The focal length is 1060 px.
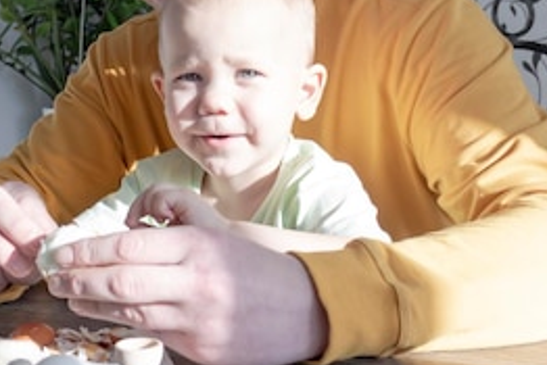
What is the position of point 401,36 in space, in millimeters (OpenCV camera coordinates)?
(157, -180, 1320)

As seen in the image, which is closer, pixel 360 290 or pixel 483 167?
pixel 360 290

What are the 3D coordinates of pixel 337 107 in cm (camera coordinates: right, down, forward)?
(8, -10, 138)

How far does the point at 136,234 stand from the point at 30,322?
10.6 inches

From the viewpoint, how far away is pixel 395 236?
1450 mm

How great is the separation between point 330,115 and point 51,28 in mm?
2219

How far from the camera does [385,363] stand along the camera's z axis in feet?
2.86

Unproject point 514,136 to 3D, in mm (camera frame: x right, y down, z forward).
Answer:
(263, -52, 1201)

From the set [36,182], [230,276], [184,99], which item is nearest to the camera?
[230,276]

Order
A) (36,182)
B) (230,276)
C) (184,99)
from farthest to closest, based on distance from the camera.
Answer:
1. (36,182)
2. (184,99)
3. (230,276)

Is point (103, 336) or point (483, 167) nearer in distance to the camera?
point (103, 336)

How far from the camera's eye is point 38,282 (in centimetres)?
119

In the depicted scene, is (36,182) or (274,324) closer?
(274,324)

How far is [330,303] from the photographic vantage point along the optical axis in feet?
2.77

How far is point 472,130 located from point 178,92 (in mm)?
334

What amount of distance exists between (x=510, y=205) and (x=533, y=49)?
81.2 inches

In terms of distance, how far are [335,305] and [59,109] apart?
81 centimetres

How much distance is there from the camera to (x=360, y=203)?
114 cm

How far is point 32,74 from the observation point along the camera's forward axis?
3580mm

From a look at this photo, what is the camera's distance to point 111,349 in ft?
2.89

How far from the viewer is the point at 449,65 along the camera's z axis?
1273mm

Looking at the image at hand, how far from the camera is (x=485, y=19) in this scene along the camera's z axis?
1362mm

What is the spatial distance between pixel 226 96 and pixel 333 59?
266 millimetres
